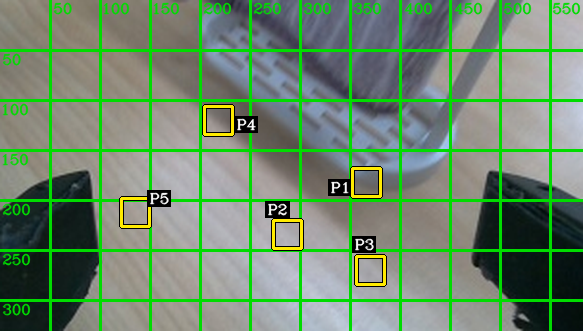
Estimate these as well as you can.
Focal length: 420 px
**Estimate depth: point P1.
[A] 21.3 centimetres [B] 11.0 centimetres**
[A]

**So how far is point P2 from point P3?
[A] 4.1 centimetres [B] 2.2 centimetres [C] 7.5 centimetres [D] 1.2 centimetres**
[A]

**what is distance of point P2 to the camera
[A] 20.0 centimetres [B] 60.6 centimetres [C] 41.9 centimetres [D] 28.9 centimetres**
[A]

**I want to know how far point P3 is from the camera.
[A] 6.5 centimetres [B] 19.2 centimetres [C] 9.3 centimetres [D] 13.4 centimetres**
[B]

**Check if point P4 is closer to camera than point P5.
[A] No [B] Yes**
[A]

